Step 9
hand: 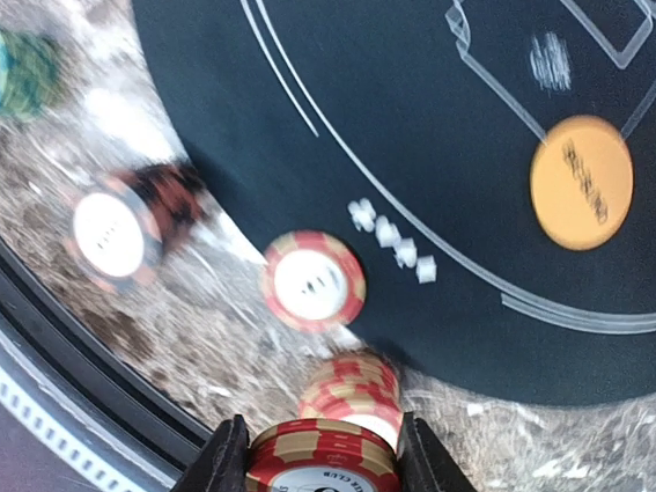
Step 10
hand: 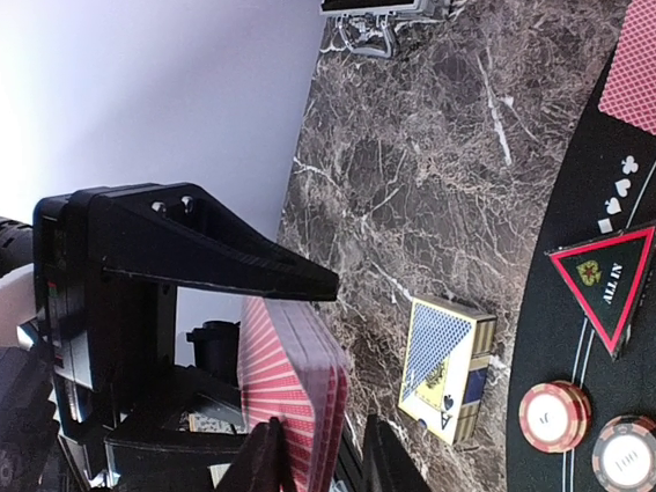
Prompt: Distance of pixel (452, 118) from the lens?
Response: 0.272 meters

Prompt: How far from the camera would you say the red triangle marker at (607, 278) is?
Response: 0.154 meters

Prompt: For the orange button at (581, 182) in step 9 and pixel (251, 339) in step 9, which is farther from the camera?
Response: Pixel (251, 339) in step 9

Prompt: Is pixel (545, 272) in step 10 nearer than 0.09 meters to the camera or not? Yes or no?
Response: No

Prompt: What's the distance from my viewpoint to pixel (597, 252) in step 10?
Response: 0.160 meters

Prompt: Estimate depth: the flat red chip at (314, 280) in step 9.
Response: 0.150 meters

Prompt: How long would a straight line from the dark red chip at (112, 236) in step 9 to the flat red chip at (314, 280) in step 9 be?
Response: 0.075 meters

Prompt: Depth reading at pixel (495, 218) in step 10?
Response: 0.237 meters

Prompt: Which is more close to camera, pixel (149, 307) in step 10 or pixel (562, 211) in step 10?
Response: Pixel (149, 307) in step 10

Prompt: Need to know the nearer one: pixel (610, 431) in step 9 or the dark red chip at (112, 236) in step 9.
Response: The dark red chip at (112, 236) in step 9

